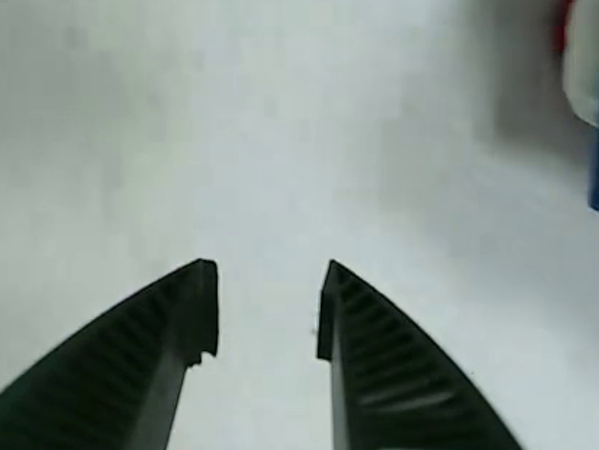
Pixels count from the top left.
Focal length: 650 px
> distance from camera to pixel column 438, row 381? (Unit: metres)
Roughly 0.100 metres
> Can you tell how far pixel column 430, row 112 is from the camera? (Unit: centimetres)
Roughly 22.0 centimetres
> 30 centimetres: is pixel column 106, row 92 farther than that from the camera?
No
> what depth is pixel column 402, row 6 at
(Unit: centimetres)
Roughly 21.7 centimetres
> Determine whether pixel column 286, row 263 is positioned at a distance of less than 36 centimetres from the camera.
Yes
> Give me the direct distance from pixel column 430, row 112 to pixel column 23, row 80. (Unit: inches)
Roughly 5.1 inches
